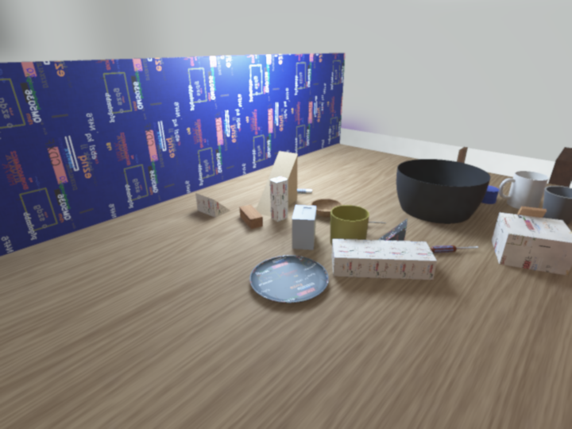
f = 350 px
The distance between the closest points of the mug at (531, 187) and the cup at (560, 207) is 0.015 m.
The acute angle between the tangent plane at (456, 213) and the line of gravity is 17 deg.
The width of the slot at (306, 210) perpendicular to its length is 0.020 m.
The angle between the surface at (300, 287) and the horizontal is 0 deg.
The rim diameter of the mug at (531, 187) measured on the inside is 0.079 m.
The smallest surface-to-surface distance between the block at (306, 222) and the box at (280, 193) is 0.078 m.
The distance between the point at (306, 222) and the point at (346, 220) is 0.089 m.
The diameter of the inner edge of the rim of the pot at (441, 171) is 0.232 m.
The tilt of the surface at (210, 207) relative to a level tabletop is 90 deg.
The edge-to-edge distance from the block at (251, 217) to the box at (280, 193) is 0.037 m.
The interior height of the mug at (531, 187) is 0.085 m.
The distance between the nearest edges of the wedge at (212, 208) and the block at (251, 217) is 0.047 m.
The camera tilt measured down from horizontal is 26 deg.
